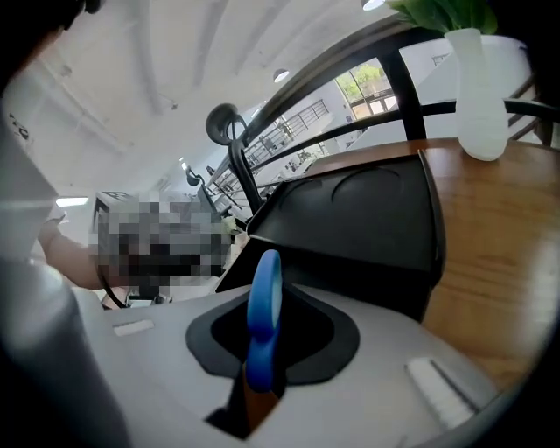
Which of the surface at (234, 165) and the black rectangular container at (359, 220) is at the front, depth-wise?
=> black rectangular container at (359, 220)
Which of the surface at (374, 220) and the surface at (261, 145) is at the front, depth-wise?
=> surface at (374, 220)
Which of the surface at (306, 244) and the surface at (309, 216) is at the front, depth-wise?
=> surface at (306, 244)
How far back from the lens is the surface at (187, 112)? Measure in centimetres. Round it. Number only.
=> 277
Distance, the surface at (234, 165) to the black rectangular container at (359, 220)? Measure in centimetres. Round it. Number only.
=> 38
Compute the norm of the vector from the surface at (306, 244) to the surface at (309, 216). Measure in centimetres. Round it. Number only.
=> 4
